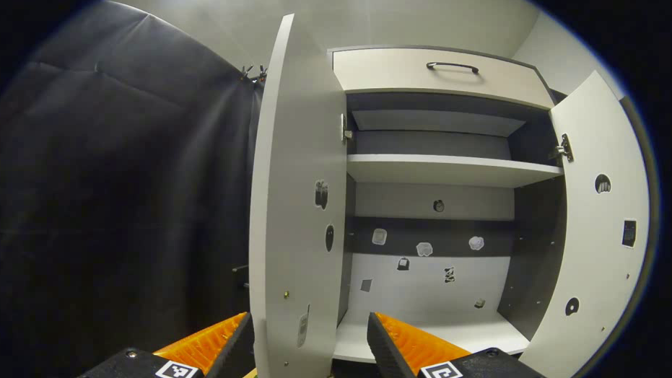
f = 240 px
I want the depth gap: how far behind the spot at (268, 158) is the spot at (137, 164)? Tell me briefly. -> Around 236 millimetres, I think.
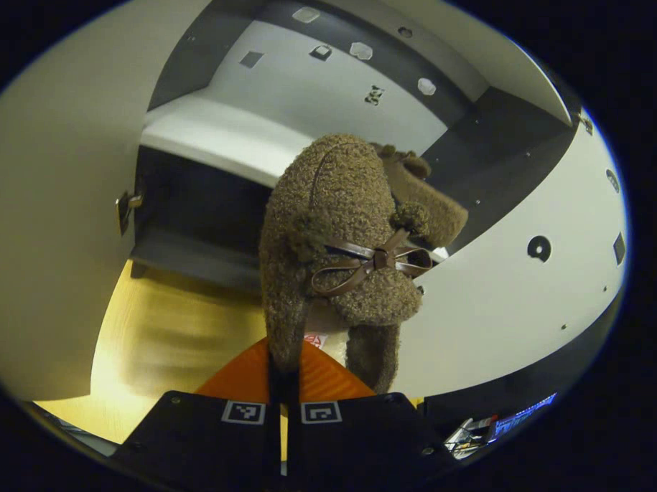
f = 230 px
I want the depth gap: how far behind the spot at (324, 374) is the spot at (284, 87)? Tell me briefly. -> Around 236 millimetres, I think.
